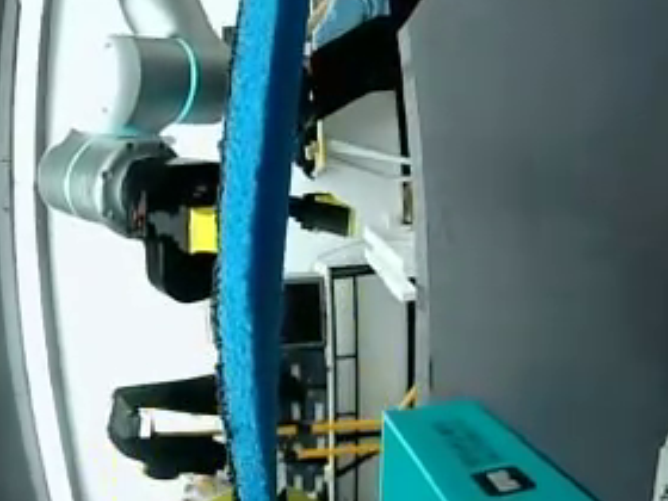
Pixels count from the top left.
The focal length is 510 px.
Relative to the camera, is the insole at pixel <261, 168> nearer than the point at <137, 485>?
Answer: yes
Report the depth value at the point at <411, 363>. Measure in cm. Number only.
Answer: 314
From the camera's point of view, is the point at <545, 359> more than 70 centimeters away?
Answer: no
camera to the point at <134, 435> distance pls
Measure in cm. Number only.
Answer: 219
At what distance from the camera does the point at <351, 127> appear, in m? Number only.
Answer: 2.93
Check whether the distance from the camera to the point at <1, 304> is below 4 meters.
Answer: yes
